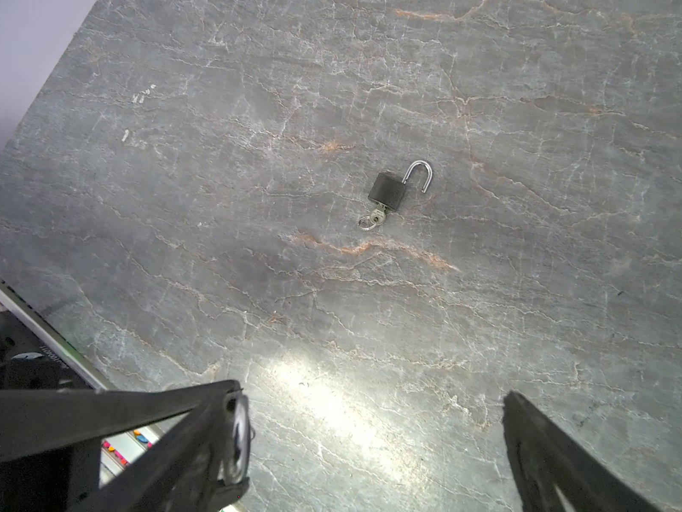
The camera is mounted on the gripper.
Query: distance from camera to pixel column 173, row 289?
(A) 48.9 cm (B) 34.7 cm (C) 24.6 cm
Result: (B) 34.7 cm
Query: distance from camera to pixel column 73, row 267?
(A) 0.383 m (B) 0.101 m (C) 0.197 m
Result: (A) 0.383 m
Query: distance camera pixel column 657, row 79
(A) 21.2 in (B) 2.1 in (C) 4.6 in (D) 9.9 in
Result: (D) 9.9 in
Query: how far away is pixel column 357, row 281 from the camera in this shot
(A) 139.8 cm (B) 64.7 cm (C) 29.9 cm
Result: (C) 29.9 cm
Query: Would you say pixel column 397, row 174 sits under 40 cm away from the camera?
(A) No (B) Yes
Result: (B) Yes
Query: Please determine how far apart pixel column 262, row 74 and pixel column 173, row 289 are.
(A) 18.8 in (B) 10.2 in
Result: (B) 10.2 in
